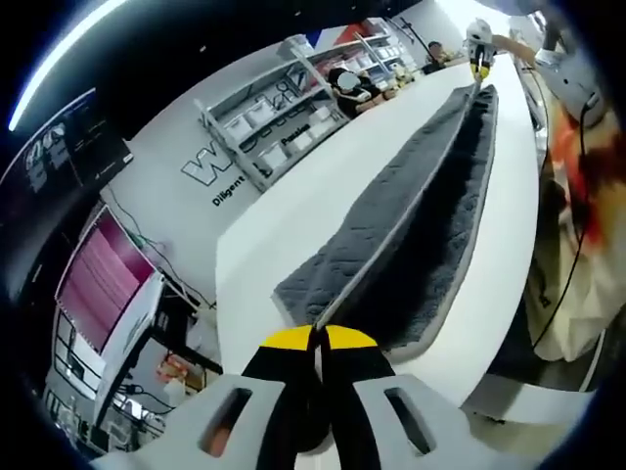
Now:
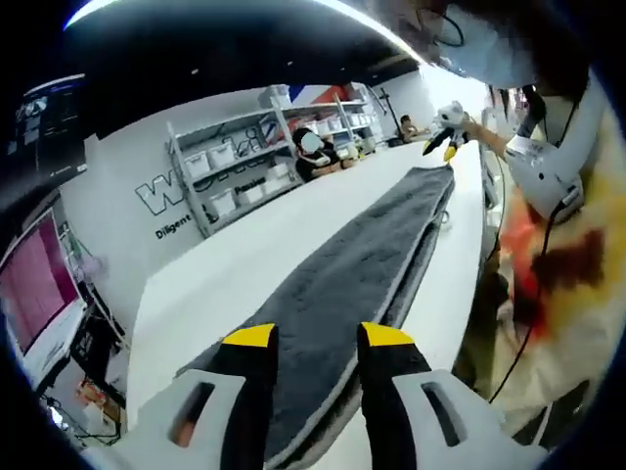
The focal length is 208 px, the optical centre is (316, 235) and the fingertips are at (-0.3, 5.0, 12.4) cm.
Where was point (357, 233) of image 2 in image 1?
[410, 157]
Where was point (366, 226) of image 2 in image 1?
[418, 149]
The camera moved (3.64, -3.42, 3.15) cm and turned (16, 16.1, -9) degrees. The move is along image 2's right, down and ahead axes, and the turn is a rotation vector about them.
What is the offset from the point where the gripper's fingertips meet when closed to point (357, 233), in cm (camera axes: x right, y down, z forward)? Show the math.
In image 1: (410, 157)
Lens distortion: too large to triangulate
Depth by eye: about 34.5 cm
Right of the camera = (x - centre x) * depth / focal length = (357 - 316) * 34.5 / 208 = 6.8 cm
Down from the camera = (y - centre y) * depth / focal length = (233 - 235) * 34.5 / 208 = -0.3 cm
From the fingertips = (right, down, depth) - fingertips = (6.8, -0.3, 34.5) - (-0.3, 5.0, 12.4) = (7.1, -5.3, 22.1) cm
Between the fingers? no
